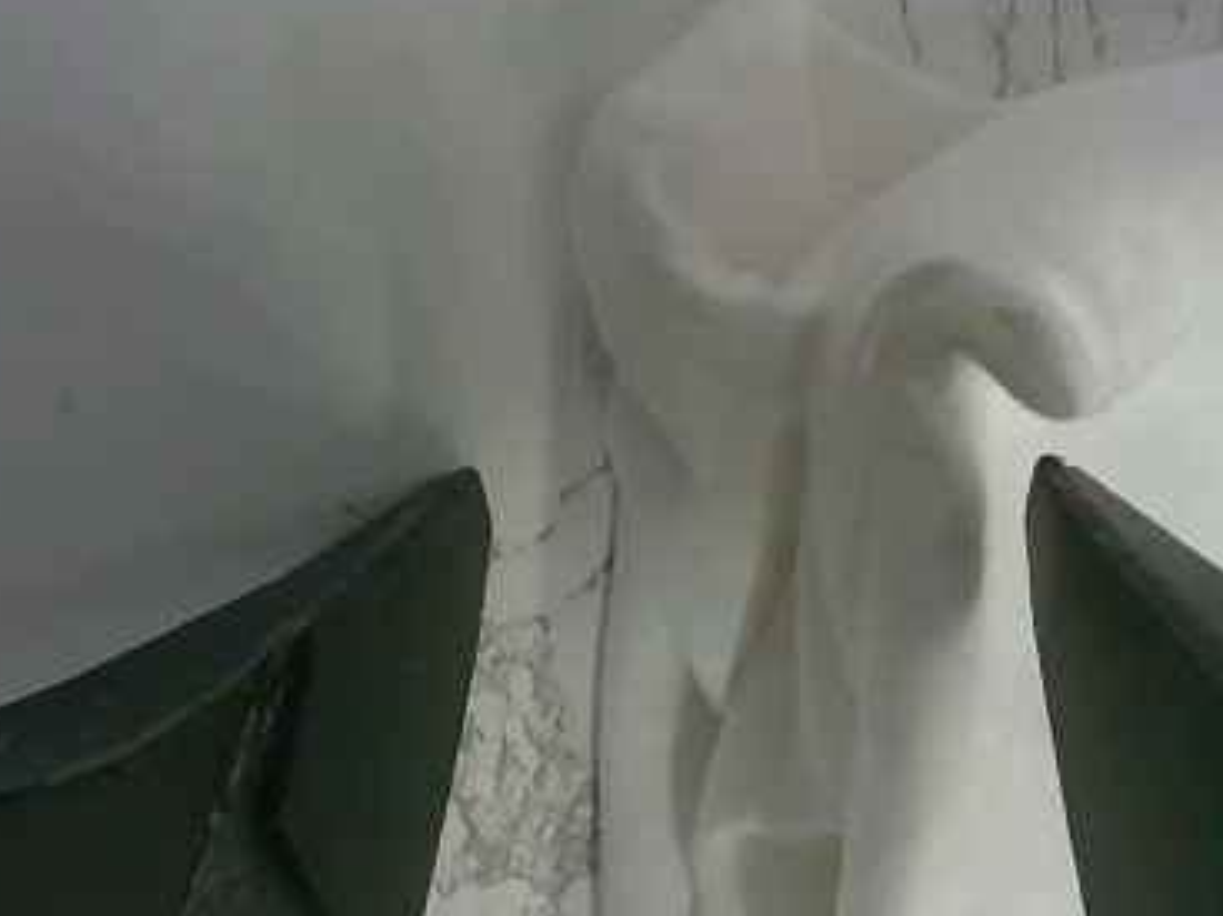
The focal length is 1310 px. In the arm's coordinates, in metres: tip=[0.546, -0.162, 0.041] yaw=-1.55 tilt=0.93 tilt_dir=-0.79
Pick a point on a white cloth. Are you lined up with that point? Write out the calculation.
White cloth: pixel (884, 291)
Where the gripper would land if it went straight down: (665, 465)
Gap right in the image ≈ 0.012 m
Gap up in the image ≈ 0.024 m
Image right, in the arm's axes = (cos(yaw), sin(yaw)) = (cos(-1.55), sin(-1.55)) = (0.021, -1.000)
Image up, in the arm's axes = (-sin(yaw), cos(yaw)) = (1.000, 0.021)
Move = gap right × image right + gap up × image up = 0.012 × (0.021, -1.000) + 0.024 × (1.000, 0.021) = (0.024, -0.011) m
Target = tip + move = (0.546, -0.162) + (0.024, -0.011) = (0.570, -0.173) m
Length of the move = √(0.024² + (-0.011)²) = 0.026 m
Lined up (within 0.02 m)? 0.026 ≥ 0.02, so no
